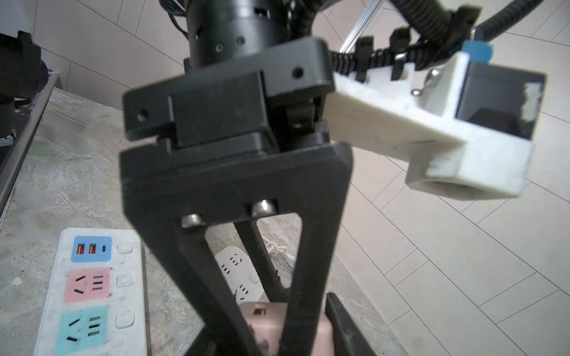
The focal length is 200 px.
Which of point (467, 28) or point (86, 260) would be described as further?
point (86, 260)

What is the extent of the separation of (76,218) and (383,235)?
718 millimetres

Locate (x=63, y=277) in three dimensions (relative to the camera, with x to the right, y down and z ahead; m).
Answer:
(-0.215, 0.080, 0.202)

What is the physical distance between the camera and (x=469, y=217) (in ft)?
1.650

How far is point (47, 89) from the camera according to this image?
433 millimetres

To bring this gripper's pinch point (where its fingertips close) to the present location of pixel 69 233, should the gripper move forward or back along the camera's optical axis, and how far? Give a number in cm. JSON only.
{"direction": "forward", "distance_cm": 14.1}

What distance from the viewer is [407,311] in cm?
55.8

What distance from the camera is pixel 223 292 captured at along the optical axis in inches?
2.61

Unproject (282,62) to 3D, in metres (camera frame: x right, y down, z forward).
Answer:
(0.002, -0.031, 0.052)

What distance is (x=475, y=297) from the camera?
476mm

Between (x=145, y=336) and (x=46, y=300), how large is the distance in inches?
4.19

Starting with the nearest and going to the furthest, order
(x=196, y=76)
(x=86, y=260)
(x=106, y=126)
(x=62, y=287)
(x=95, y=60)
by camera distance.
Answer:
1. (x=196, y=76)
2. (x=62, y=287)
3. (x=86, y=260)
4. (x=106, y=126)
5. (x=95, y=60)

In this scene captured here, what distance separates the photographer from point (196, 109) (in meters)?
0.056

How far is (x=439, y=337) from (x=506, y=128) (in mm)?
658

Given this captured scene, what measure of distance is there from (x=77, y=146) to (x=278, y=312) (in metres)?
0.487

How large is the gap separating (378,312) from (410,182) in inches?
26.04

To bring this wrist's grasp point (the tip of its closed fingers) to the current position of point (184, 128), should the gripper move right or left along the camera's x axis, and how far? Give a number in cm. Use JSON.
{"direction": "left", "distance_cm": 2.4}

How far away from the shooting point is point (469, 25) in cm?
8.7

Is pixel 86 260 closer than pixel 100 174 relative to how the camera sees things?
Yes

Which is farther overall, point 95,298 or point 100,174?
point 100,174

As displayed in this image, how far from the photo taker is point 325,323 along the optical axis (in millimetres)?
77

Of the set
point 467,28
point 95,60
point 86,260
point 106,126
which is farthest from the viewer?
point 95,60

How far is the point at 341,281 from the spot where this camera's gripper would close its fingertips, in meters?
0.555

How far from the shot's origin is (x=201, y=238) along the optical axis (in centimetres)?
6.6

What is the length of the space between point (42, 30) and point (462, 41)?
2.491 ft

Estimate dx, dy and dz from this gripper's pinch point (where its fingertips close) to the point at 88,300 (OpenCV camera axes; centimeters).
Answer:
(-18.6, 5.1, 10.6)

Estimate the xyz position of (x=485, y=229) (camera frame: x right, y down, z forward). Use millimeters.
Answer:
(510, 84, 481)
